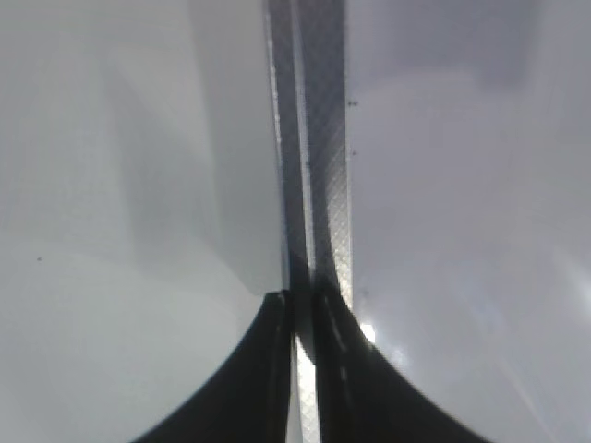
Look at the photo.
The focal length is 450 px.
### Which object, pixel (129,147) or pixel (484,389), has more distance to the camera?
Pixel (484,389)

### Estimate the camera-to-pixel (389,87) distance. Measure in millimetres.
Around 137 mm

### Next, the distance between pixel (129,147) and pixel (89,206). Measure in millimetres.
Around 24 mm

